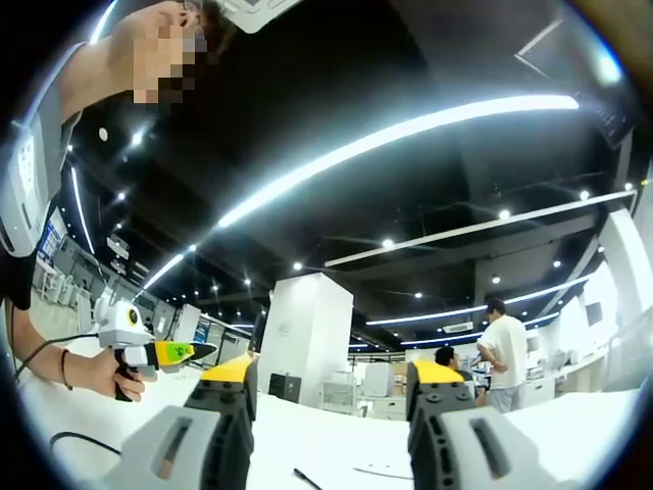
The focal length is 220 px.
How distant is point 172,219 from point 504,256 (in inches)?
229.54

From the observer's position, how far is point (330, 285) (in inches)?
137.27

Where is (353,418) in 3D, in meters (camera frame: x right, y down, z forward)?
(0.109, 0.712, 0.776)

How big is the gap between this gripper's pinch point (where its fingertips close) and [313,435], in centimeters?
56.7

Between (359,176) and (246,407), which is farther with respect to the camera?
(359,176)

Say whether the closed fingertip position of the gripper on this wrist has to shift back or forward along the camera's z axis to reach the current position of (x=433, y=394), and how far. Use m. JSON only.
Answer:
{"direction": "back", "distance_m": 0.059}

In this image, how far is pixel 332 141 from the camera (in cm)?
191.0

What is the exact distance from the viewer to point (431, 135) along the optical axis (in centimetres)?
167.1

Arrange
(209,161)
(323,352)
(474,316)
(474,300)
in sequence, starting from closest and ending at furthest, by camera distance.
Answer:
(209,161)
(323,352)
(474,300)
(474,316)

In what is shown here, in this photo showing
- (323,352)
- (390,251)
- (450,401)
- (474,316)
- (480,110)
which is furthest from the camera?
(474,316)

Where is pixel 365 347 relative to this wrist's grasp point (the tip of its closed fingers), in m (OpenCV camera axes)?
(0.903, 2.146, 4.924)

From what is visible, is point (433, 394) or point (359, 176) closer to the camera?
point (433, 394)

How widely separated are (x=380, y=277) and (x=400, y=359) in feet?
8.97

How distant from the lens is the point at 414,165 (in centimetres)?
200.6

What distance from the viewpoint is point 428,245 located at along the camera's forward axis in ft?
9.75

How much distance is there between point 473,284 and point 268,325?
3.96m

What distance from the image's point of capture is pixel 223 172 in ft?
7.44

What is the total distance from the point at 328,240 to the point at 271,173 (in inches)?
51.29

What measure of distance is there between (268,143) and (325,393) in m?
2.88

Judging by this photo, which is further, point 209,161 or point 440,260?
point 440,260

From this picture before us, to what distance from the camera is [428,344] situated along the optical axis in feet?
17.64

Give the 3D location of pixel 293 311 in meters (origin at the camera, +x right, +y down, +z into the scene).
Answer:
(-0.552, 0.792, 3.197)

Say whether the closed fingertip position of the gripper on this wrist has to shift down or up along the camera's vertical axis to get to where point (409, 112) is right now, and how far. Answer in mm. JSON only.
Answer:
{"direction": "up", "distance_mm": 1404}

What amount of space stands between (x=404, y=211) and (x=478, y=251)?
5.137ft

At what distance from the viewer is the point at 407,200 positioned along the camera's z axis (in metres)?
2.40

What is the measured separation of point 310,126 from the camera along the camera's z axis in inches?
70.27

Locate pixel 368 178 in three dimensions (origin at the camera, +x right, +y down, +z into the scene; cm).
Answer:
(43.6, -90.8, 223.5)
